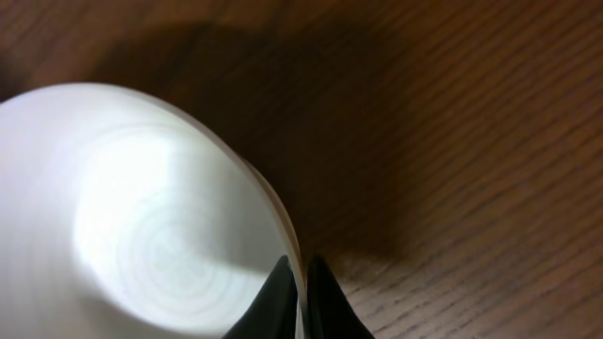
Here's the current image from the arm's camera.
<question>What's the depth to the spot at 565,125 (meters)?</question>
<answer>0.099</answer>
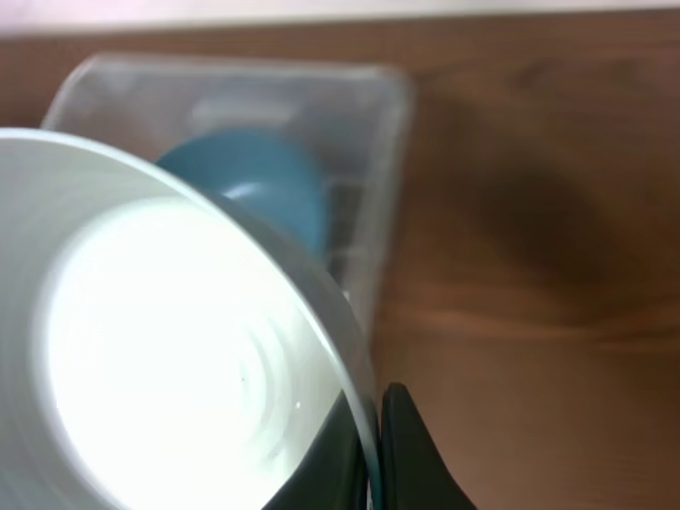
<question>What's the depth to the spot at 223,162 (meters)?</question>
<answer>0.391</answer>
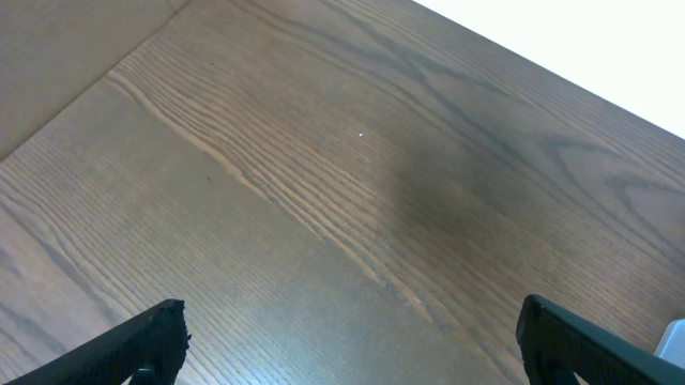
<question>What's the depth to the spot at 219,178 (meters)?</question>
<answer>0.409</answer>
